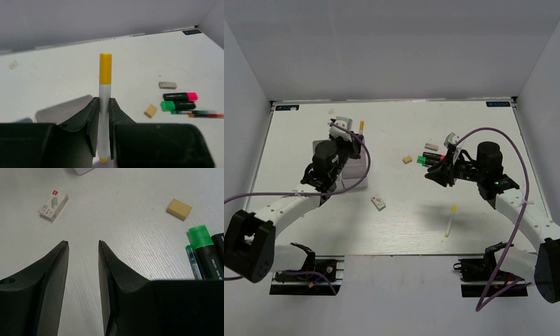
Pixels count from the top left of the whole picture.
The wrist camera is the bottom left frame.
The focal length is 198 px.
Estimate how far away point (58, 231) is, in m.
0.35
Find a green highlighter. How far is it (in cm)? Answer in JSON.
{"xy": [205, 246], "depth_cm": 28.2}
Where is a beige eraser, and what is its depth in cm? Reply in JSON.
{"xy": [179, 208], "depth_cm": 31.7}
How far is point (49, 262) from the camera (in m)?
0.10
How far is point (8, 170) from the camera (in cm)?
43.0
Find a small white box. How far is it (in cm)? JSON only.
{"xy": [54, 205], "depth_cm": 35.4}
